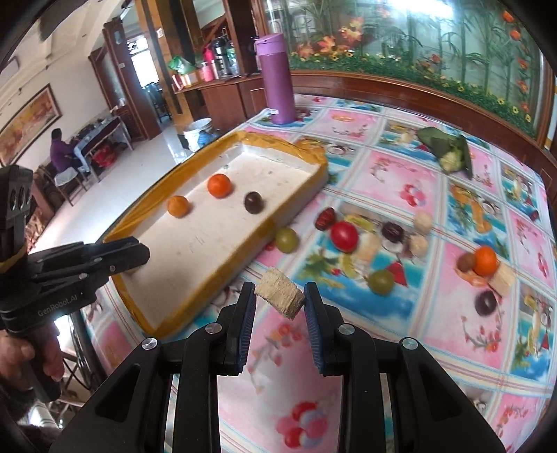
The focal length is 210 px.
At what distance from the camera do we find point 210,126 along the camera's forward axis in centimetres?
163.8

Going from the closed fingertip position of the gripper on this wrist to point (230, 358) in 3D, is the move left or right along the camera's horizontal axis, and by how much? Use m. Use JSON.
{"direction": "left", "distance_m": 0.018}

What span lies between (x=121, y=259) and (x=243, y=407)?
157mm

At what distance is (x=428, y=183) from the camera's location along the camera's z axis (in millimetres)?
262

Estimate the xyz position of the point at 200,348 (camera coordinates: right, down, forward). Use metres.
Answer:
(-0.027, 0.041, 0.065)

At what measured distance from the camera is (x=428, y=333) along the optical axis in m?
0.14

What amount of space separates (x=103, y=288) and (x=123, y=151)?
4166 millimetres

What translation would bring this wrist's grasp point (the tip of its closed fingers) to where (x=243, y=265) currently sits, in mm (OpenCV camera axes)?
(-35, -4, 85)

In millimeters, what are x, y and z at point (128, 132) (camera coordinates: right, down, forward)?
(-2605, -1762, 2782)

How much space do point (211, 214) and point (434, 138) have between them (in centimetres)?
41.6

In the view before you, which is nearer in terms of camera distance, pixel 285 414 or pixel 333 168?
pixel 285 414

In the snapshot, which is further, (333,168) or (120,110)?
(120,110)

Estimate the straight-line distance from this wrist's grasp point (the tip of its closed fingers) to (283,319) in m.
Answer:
0.07

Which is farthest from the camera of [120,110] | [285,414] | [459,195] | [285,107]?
[120,110]

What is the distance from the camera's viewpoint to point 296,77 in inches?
43.04

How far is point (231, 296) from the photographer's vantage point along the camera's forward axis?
207 millimetres

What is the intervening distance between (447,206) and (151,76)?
15.683 feet

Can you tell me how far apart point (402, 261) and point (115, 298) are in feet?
1.16

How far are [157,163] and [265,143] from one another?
8.149ft

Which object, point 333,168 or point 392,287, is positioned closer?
point 392,287

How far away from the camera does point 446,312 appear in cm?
15.1

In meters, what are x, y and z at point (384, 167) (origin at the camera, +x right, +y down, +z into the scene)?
(0.171, -0.103, 0.297)

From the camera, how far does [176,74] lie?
1385 mm

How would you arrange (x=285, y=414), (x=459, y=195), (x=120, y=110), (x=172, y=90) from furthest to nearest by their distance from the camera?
(x=120, y=110) > (x=172, y=90) > (x=459, y=195) > (x=285, y=414)

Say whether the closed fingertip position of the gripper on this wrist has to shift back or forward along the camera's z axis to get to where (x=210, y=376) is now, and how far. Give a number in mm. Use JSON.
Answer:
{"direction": "back", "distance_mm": 75}

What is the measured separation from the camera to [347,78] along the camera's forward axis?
93.6cm

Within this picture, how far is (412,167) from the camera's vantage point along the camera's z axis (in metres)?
0.29
